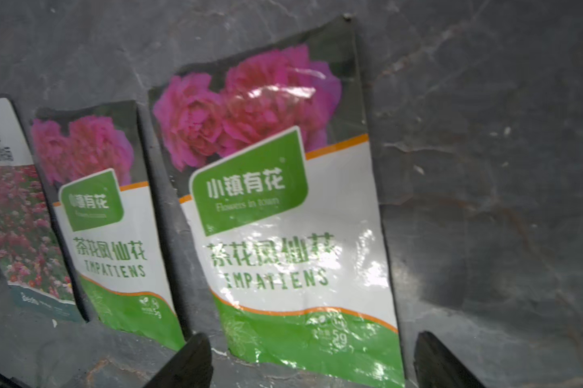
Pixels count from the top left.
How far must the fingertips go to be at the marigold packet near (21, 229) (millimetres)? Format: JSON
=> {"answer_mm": 278}
